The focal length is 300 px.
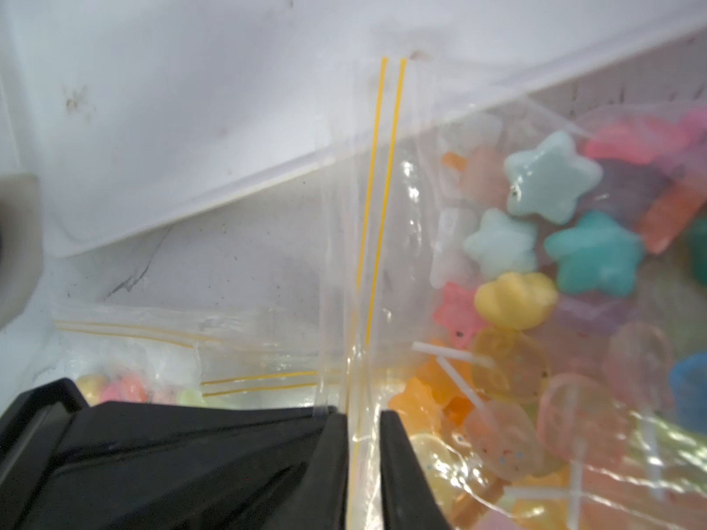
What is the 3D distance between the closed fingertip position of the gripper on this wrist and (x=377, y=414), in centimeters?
3.0

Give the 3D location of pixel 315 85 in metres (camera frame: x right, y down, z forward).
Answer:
(-0.016, -0.071, 0.125)

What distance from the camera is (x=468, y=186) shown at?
10.7 cm

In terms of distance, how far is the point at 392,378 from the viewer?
0.387 ft

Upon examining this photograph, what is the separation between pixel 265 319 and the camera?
0.155 meters

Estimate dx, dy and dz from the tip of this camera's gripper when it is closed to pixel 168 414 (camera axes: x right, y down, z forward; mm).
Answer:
(-64, -3, 5)

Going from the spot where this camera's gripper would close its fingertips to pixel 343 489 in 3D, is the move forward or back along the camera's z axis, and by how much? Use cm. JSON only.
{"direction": "back", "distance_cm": 2.3}

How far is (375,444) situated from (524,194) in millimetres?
107

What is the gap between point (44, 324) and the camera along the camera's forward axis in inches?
9.72

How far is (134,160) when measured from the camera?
17.7 cm

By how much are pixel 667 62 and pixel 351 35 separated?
4.04 inches

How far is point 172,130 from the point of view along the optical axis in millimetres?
162

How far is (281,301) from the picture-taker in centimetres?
15.0

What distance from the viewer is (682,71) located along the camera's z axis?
0.082 m

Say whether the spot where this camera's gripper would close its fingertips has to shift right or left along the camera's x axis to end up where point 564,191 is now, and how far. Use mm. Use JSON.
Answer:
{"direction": "right", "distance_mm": 61}

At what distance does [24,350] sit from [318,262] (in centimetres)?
30.6

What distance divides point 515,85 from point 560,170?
0.031 m

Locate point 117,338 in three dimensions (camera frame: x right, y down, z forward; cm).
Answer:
(-15.7, 4.5, 20.2)

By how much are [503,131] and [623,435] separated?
0.092m

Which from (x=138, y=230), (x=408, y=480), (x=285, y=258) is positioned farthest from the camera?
(x=138, y=230)

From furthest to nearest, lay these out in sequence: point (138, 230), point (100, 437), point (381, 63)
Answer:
point (138, 230), point (381, 63), point (100, 437)

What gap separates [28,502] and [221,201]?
0.117 meters

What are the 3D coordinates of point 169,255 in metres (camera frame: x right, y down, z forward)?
(-0.108, -0.005, 0.178)

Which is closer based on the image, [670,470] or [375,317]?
[670,470]

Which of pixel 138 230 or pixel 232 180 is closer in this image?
pixel 232 180

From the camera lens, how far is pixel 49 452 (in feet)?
0.280

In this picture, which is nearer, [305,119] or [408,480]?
[408,480]
